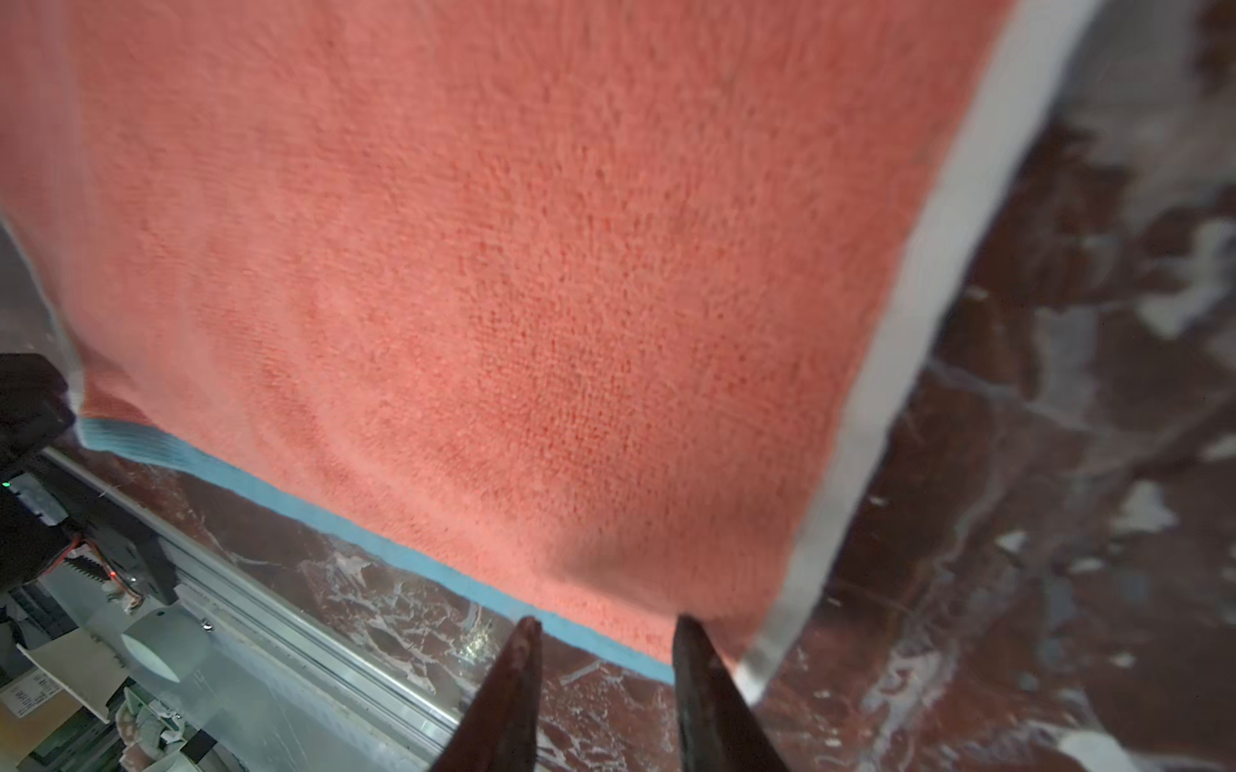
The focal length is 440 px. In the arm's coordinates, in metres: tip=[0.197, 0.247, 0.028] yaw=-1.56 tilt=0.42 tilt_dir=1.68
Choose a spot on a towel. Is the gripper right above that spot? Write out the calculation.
Towel: pixel (508, 280)
Spot straight below the gripper: (622, 581)
Error right in the picture ≈ -0.019 m
Error up in the picture ≈ 0.069 m
Picture right, in the arm's axes = (cos(yaw), sin(yaw)) = (cos(-1.56), sin(-1.56)) = (0.011, -1.000)
Picture up, in the arm's axes = (-sin(yaw), cos(yaw)) = (1.000, 0.011)
Move = error right × picture right + error up × picture up = -0.019 × (0.011, -1.000) + 0.069 × (1.000, 0.011) = (0.069, 0.020) m
Target = tip + move = (0.197, 0.247) + (0.069, 0.020) = (0.266, 0.267) m
Length of the move = √(0.069² + 0.020²) = 0.072 m
Lined up (within 0.02 m)? 0.072 ≥ 0.02, so no
